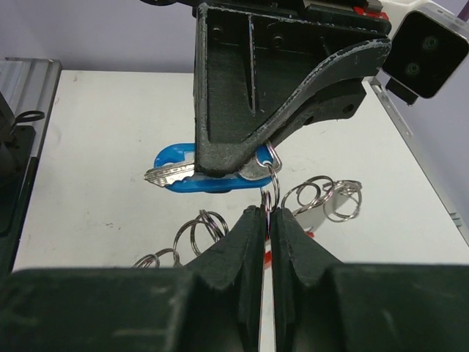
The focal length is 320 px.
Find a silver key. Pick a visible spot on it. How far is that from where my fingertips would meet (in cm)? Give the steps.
Where the fingertips would meet: at (267, 214), depth: about 14.9 cm
Silver key: at (171, 172), depth: about 11.5 cm
Ahead = object depth - fingertip depth = 11.5 - 14.9 = -3.4 cm
Right of the fingertips: about -3.4 cm
Down from the fingertips: about -1.9 cm
Distance = sqrt(ahead^2 + right^2 + down^2) = sqrt((-3.4)^2 + (-3.4)^2 + (-1.9)^2) = 5.2 cm
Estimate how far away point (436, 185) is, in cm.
65.1
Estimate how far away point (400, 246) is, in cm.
53.8
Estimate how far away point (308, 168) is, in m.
0.60
